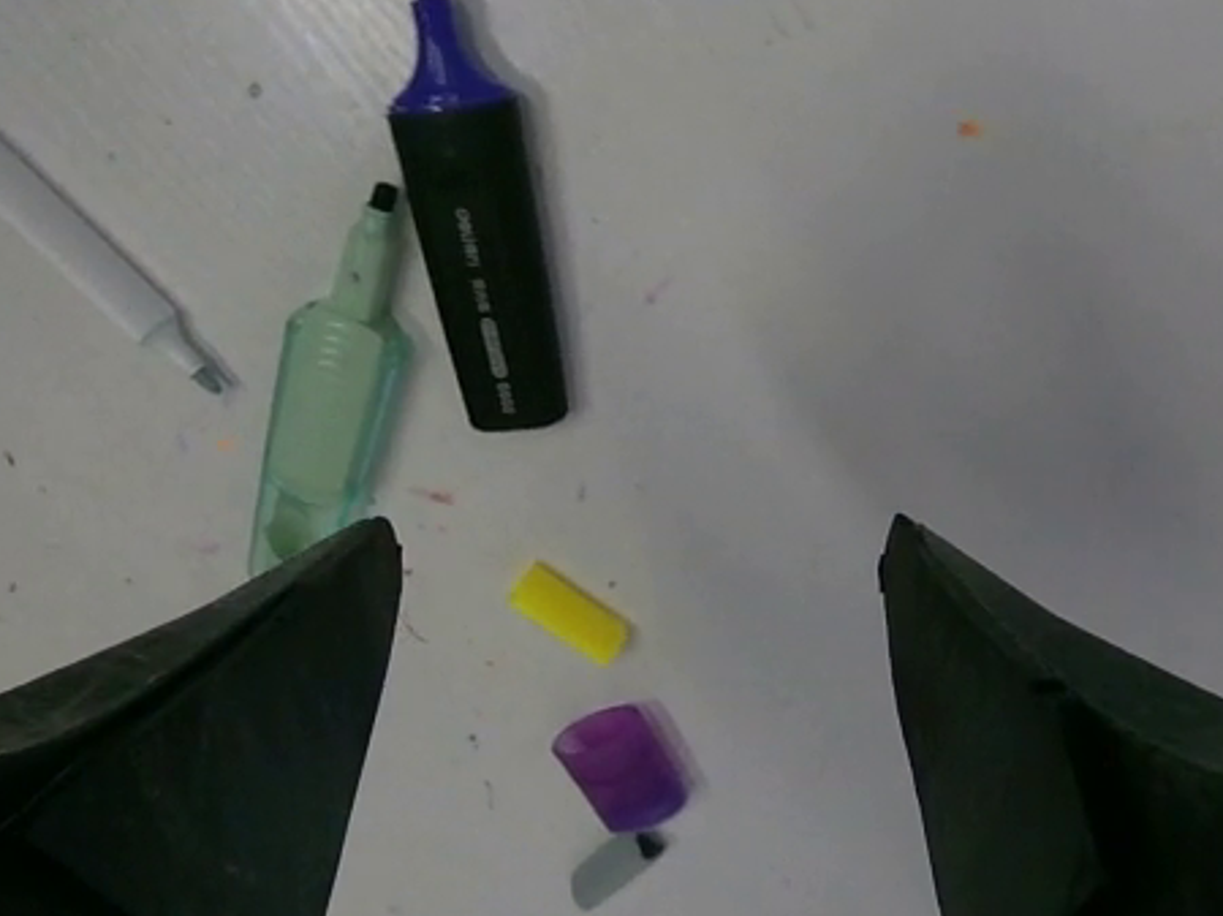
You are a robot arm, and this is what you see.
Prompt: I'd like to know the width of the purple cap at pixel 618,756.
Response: about 2.6 cm

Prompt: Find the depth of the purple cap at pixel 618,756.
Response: about 27.8 cm

